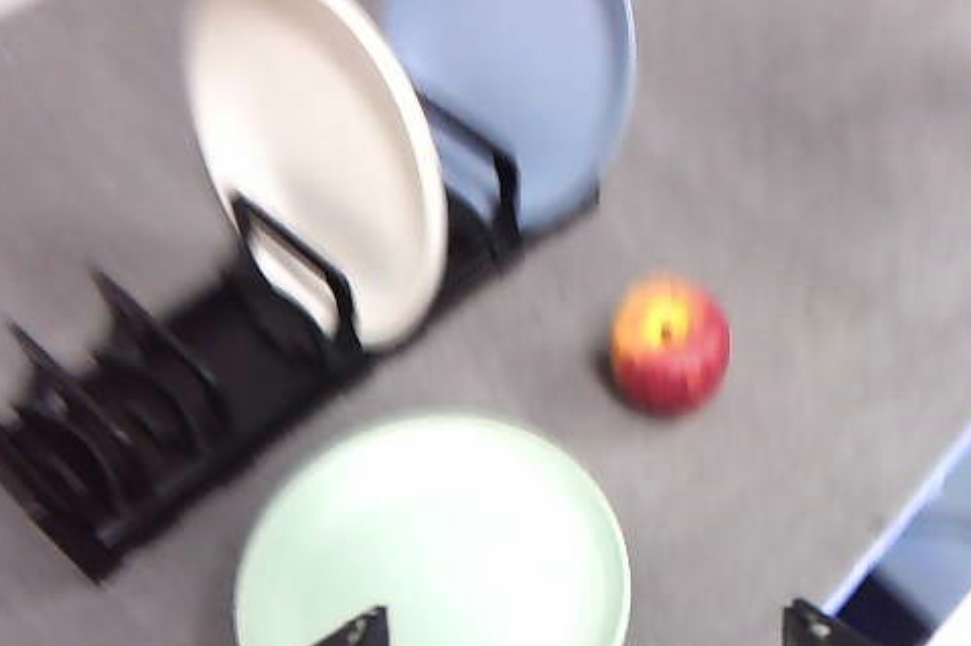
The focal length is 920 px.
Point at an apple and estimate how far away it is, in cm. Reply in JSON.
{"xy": [669, 345], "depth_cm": 52.6}
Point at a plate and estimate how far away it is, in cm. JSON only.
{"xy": [434, 592], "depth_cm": 49.7}
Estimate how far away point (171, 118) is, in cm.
69.4
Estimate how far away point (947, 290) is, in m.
0.631
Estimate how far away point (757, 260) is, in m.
0.640
